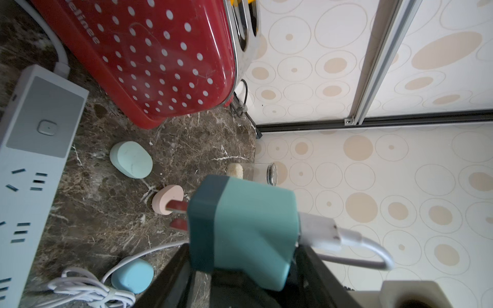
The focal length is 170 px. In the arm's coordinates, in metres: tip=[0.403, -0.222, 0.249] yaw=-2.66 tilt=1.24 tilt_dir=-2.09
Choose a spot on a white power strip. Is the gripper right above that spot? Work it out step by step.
White power strip: pixel (43, 112)
Where the gripper would land: (53, 213)
Gap right in the image: about -0.013 m
Gap up in the image: about 0.092 m
Image right, in the arm's axes = (cos(yaw), sin(yaw)) = (cos(-2.66), sin(-2.66)) = (-0.886, -0.463)
Image up, in the arm's axes = (-sin(yaw), cos(yaw)) = (0.463, -0.886)
Move = gap right * image right + gap up * image up = -0.013 * (-0.886, -0.463) + 0.092 * (0.463, -0.886) = (0.054, -0.075) m
Target = tip + move = (0.403, -0.222) + (0.054, -0.075) = (0.457, -0.297) m
Length of the move = sqrt(0.054^2 + (-0.075)^2) = 0.092 m
Lined up (within 0.02 m)? 0.092 >= 0.02, so no
